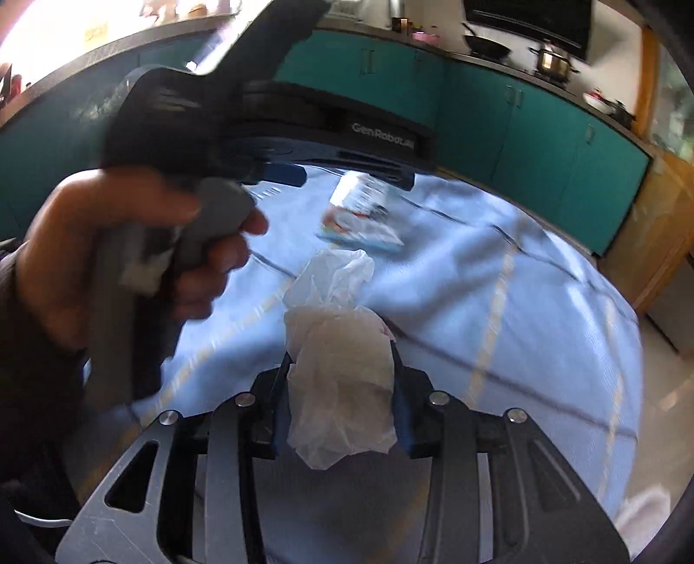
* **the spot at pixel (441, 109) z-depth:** 124.7 cm.
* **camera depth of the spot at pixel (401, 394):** 8.1 cm.
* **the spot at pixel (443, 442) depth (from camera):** 5.5 cm.
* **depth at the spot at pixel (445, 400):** 7.1 cm.
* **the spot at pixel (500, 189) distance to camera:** 130.3 cm.
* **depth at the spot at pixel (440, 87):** 113.0 cm.
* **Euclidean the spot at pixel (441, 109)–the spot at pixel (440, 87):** 14.8 cm.
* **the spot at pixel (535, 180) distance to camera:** 111.1 cm.
